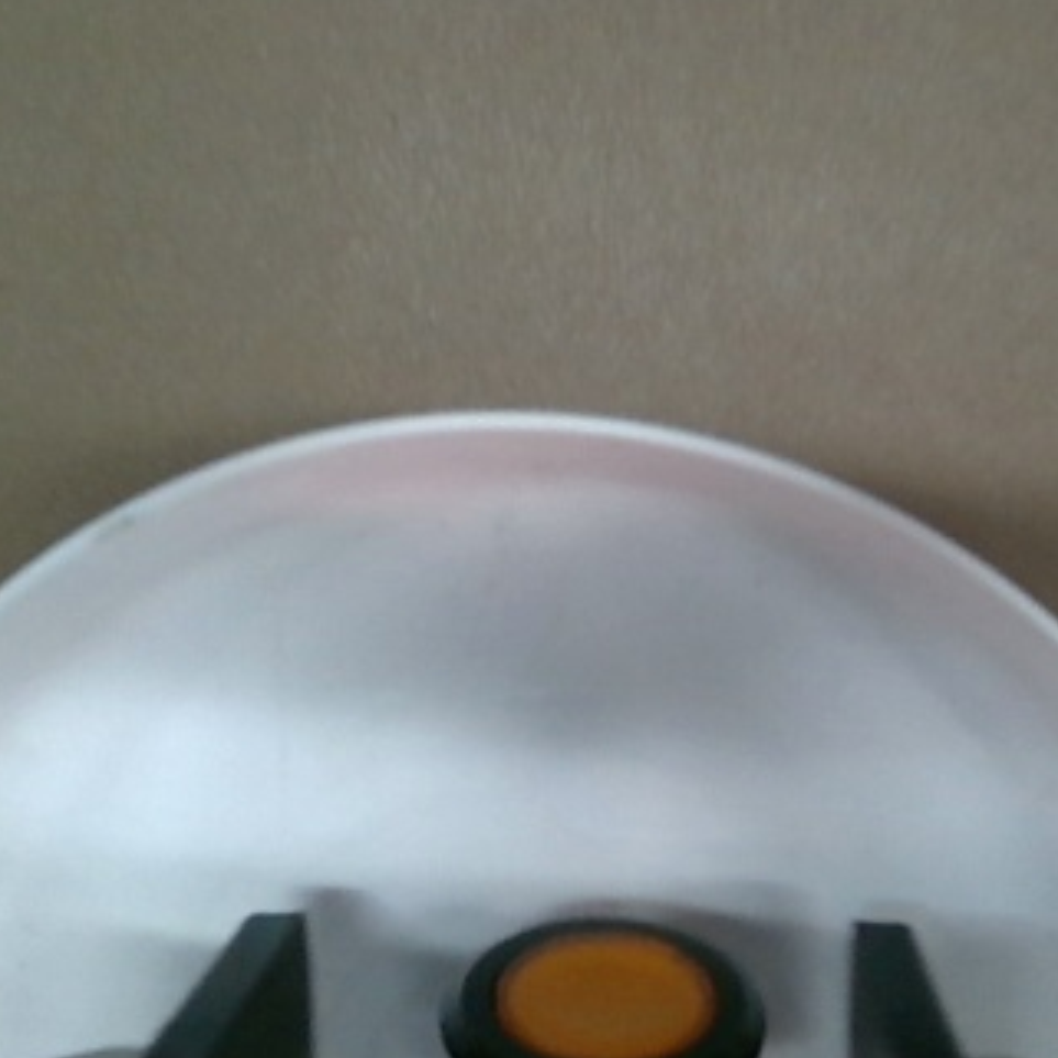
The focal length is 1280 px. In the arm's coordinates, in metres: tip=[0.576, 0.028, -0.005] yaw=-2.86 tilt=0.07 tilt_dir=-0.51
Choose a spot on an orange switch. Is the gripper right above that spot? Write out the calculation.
Orange switch: pixel (601, 1043)
Going straight down, the gripper lands at: (586, 980)
Error right in the image ≈ 0.004 m
Error up in the image ≈ 0.003 m
Image right, in the arm's axes = (cos(yaw), sin(yaw)) = (cos(-2.86), sin(-2.86)) = (-0.961, -0.278)
Image up, in the arm's axes = (-sin(yaw), cos(yaw)) = (0.278, -0.961)
Move = error right · image right + error up · image up = 0.004 · (-0.961, -0.278) + 0.003 · (0.278, -0.961) = (-0.003, -0.004) m
Goal = tip + move = (0.576, 0.028) + (-0.003, -0.004) = (0.573, 0.024) m
Distance to move = √((-0.003)² + (-0.004)²) = 0.005 m
Lined up (within 0.02 m)? 0.005 < 0.02, so yes
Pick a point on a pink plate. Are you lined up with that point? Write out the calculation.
Pink plate: pixel (433, 611)
Going straight down, the gripper lands at: (586, 980)
Error right in the image ≈ -0.017 m
Error up in the image ≈ 0.049 m
Image right, in the arm's axes = (cos(yaw), sin(yaw)) = (cos(-2.86), sin(-2.86)) = (-0.961, -0.278)
Image up, in the arm's axes = (-sin(yaw), cos(yaw)) = (0.278, -0.961)
Move = error right · image right + error up · image up = -0.017 · (-0.961, -0.278) + 0.049 · (0.278, -0.961) = (0.030, -0.042) m
Goal = tip + move = (0.576, 0.028) + (0.030, -0.042) = (0.606, -0.014) m
Distance to move = √(0.030² + (-0.042)²) = 0.052 m
Lined up (within 0.02 m)? 0.052 ≥ 0.02, so no
